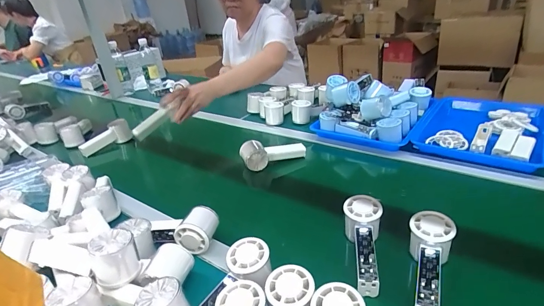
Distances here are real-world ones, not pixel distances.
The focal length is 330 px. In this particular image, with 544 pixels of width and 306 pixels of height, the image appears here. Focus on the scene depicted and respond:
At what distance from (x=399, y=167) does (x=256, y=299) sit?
0.519m

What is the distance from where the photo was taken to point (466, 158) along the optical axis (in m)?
0.690

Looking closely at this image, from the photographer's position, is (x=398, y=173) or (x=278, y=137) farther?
(x=278, y=137)

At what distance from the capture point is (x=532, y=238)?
625 millimetres

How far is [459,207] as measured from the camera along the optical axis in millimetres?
704

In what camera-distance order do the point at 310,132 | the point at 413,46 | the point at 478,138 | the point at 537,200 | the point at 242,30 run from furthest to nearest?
the point at 413,46, the point at 242,30, the point at 310,132, the point at 478,138, the point at 537,200

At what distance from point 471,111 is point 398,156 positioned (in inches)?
14.19

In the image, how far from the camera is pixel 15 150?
0.966m

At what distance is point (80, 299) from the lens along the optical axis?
0.407 metres

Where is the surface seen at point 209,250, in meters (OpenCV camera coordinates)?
(-0.102, 0.158, 0.528)

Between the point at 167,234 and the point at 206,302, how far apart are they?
172 millimetres

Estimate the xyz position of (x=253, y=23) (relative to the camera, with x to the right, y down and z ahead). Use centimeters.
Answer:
(-7.1, -50.0, 125.9)

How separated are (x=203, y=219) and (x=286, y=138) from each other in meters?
0.431

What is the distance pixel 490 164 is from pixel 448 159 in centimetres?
7.8

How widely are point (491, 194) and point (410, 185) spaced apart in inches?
6.76

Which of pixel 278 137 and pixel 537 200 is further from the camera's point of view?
pixel 278 137

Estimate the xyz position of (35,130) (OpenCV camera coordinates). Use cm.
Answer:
(-79.0, -7.7, 108.8)

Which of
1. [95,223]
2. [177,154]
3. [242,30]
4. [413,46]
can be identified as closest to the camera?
[95,223]

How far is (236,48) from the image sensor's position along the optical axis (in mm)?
1490

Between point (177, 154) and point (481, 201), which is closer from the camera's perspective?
point (481, 201)

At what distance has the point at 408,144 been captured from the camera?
2.473ft

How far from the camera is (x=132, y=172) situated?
3.418 ft

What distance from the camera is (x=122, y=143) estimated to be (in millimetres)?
1008
